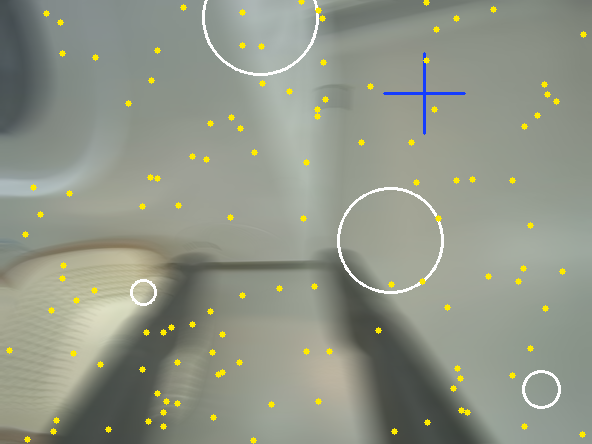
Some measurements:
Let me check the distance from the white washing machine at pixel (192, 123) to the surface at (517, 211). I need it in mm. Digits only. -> 395
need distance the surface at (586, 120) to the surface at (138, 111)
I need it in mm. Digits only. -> 573
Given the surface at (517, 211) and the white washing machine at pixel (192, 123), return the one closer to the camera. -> white washing machine at pixel (192, 123)
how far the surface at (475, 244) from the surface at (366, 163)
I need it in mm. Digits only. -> 190
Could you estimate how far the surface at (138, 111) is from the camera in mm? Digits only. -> 205
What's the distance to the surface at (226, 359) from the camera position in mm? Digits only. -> 364
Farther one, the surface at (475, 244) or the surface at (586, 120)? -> surface at (586, 120)
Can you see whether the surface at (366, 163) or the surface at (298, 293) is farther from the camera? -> surface at (366, 163)
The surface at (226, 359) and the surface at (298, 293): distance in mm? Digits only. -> 121
